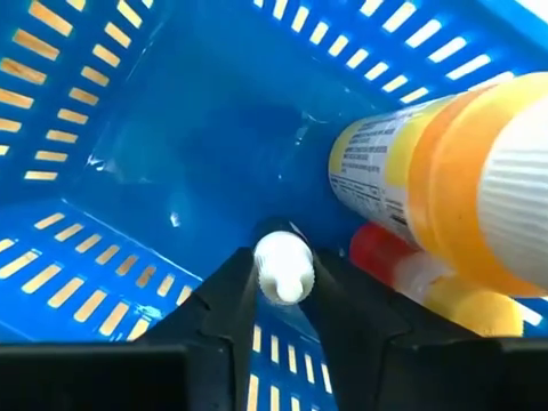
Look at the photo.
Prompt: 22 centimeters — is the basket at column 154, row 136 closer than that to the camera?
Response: yes

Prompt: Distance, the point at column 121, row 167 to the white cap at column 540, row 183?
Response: 11.7 centimeters

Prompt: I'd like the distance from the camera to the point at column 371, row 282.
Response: 8.3 centimeters

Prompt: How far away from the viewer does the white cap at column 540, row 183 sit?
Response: 4.4 centimeters

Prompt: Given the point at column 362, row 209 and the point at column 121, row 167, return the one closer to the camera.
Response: the point at column 362, row 209

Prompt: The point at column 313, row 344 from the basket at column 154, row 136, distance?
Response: 9.6 centimeters

